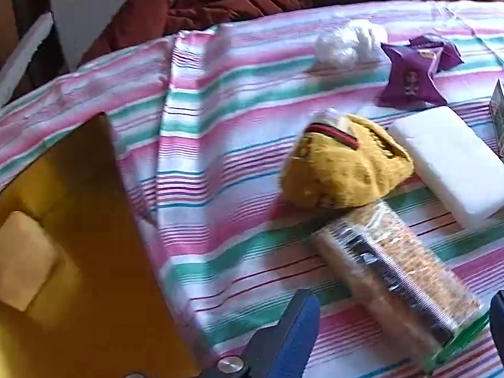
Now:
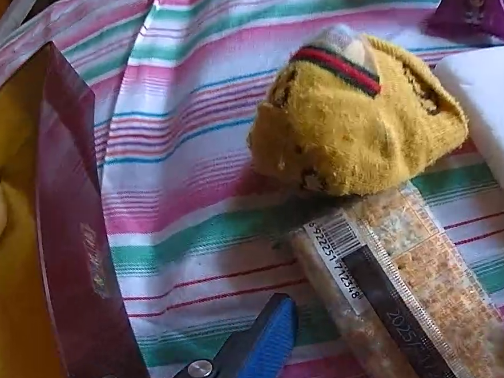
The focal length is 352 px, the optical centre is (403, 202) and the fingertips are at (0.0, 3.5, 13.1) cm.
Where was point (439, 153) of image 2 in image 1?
[396, 181]
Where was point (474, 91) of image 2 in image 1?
[415, 142]
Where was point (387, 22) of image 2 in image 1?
[353, 99]
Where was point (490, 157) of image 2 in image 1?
[429, 182]
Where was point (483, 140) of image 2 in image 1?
[423, 172]
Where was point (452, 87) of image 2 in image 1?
[401, 141]
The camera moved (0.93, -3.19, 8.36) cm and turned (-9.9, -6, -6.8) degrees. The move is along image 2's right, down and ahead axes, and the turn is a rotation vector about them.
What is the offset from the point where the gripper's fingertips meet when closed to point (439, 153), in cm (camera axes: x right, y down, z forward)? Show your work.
Same point in image 1: (396, 181)
Lens distortion: small
Without the rotation = (396, 181) rotated by (9.9, 6, 6.8) degrees = (440, 120)
Parallax in y = 120 - 153 = -33 px
Pixels from centre = 120 - 202 = -82 px
Depth = (focal length * move down - pixels from centre * move ahead) / parallax = (352 * (-3.19) - (-82) * 8.36) / (-33) = (-1122.88 - (-685.52)) / (-33) = -437.36 / (-33) = 13.3 cm
Right of the camera = (x - centre x) * depth / focal length = (439 - 403) * 13.3 / 352 = 1.4 cm
Down from the camera = (y - centre y) * depth / focal length = (153 - 202) * 13.3 / 352 = -1.9 cm
From the fingertips = (right, down, depth) - fingertips = (1.4, -1.9, 13.3) - (0.0, 3.5, 13.1) = (1.4, -5.4, 0.2) cm
Between the fingers? no
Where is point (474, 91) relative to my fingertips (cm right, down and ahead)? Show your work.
Same point in image 1: (415, 142)
Lens distortion: too large to triangulate
Depth by eye ~ 15.3 cm
Right of the camera ~ 3.2 cm
Down from the camera ~ -5.1 cm
From the fingertips = (right, down, depth) - fingertips = (3.2, -5.1, 15.3) - (0.0, 3.5, 13.1) = (3.2, -8.6, 2.2) cm
Between the fingers? no
